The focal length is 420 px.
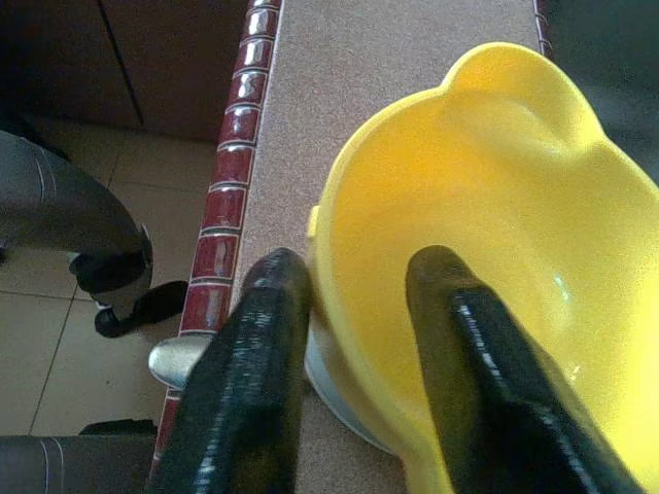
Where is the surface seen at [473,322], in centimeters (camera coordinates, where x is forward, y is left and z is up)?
(6.7, -2.3, -1.3)

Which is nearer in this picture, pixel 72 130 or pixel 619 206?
pixel 619 206

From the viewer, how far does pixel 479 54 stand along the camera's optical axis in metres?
0.125

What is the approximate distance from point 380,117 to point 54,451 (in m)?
0.402

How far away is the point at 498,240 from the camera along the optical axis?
0.512ft

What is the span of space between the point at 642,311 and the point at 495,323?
0.307 ft

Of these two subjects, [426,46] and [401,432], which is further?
[426,46]

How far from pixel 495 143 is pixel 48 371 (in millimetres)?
924

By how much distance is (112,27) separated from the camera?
2.336 ft

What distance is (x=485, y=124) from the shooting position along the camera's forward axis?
132mm

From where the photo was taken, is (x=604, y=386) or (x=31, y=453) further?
(x=31, y=453)

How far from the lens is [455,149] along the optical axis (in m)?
0.139

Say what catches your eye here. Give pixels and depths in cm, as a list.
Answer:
- yellow bowl (494, 227): 15.6 cm

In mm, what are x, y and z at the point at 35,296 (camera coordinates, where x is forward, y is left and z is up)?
(844, 589, -111)

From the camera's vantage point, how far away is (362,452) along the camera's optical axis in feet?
0.473

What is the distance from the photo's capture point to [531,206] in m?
0.140

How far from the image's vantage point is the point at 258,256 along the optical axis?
164 millimetres

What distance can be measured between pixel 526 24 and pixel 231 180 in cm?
19.3
